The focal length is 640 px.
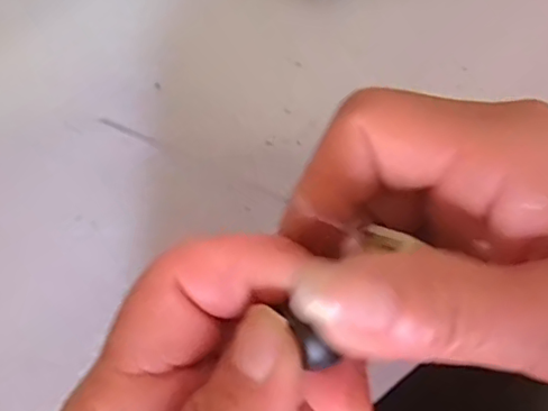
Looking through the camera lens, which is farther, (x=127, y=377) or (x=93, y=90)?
(x=93, y=90)

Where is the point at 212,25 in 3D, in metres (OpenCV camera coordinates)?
(-0.027, -0.080, 0.284)

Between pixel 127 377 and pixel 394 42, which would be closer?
pixel 127 377

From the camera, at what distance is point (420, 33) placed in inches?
10.94

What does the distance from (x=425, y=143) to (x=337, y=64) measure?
13.2cm

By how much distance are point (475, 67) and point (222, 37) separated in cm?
11.0

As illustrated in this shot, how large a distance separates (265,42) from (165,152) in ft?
0.212

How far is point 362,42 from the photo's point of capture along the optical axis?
278 millimetres

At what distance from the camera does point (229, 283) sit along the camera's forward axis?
15.8cm

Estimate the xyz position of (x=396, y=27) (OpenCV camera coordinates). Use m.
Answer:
(0.054, -0.079, 0.279)

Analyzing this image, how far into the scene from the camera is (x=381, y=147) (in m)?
0.155

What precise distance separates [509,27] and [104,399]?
22.2 cm

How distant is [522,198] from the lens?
146 millimetres

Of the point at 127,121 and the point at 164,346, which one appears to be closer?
the point at 164,346

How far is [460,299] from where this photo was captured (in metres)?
0.139

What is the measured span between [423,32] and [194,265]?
174 millimetres

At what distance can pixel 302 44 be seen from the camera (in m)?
0.277

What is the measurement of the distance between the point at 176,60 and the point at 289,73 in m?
0.050

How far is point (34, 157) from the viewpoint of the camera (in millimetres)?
285

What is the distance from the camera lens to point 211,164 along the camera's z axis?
26.7 cm

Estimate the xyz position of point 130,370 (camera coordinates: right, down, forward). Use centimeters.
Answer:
(-3.3, 3.8, 15.2)
